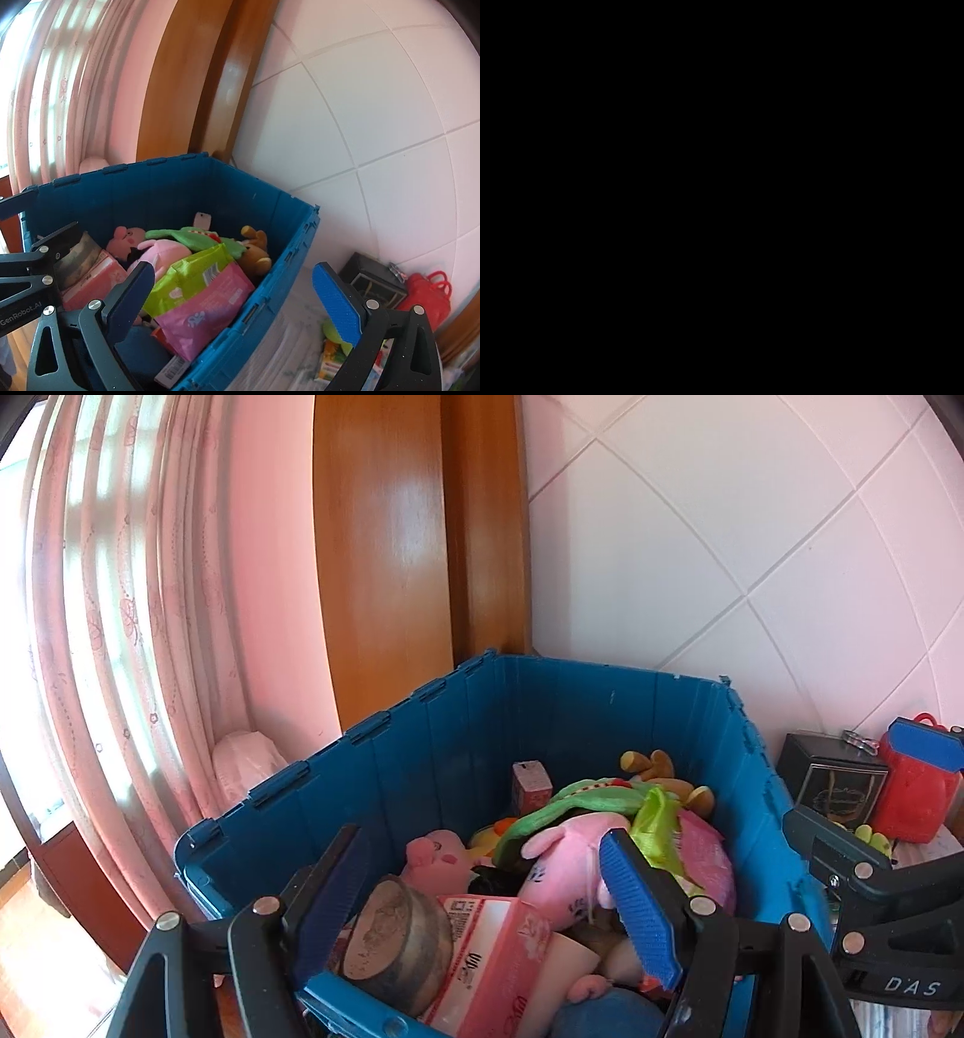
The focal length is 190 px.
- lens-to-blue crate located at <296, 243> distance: 29.6 cm
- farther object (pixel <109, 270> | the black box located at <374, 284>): The black box located at <374, 284>
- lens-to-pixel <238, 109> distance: 57.3 cm
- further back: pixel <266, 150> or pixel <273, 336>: Pixel <266, 150>
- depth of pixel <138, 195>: 42.0 cm
